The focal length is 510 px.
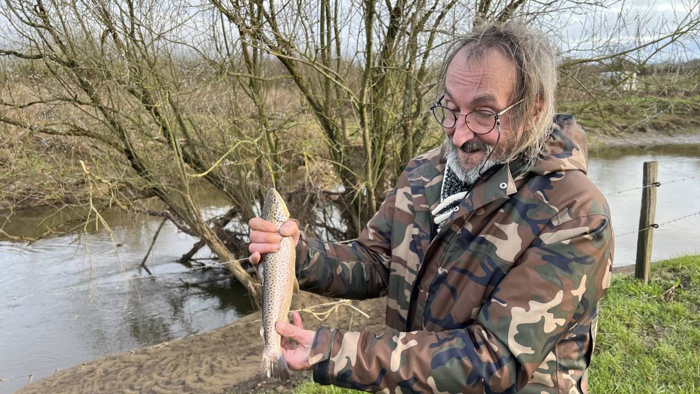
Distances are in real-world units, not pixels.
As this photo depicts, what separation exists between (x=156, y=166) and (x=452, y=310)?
22.3ft

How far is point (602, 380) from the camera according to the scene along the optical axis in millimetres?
4074

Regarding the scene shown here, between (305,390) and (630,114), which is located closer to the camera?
(305,390)

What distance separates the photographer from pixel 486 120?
195cm

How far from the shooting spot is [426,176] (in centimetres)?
225

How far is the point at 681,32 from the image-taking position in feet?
23.2

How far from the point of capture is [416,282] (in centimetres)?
207

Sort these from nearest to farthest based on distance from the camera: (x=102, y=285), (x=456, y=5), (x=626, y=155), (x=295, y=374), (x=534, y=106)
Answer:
(x=534, y=106), (x=295, y=374), (x=456, y=5), (x=102, y=285), (x=626, y=155)

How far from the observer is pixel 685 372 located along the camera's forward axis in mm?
4066

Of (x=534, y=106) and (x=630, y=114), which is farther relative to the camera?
(x=630, y=114)

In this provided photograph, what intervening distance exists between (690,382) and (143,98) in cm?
701

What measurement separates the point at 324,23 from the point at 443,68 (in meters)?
6.08

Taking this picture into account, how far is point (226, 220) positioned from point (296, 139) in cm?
237

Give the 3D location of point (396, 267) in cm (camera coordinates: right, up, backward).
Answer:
(20, -31, -222)

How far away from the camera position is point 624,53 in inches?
298

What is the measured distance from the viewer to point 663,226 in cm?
1128

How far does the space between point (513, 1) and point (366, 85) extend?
97.2 inches

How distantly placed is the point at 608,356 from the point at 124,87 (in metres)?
6.46

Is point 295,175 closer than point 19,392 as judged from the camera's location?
No

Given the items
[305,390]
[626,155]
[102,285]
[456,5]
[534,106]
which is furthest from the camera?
[626,155]

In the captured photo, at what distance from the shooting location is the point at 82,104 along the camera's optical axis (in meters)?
7.20

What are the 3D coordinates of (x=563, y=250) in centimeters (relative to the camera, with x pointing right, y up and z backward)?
(70, -17, -168)

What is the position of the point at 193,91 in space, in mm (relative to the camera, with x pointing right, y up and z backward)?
(-2220, 1497, -7277)
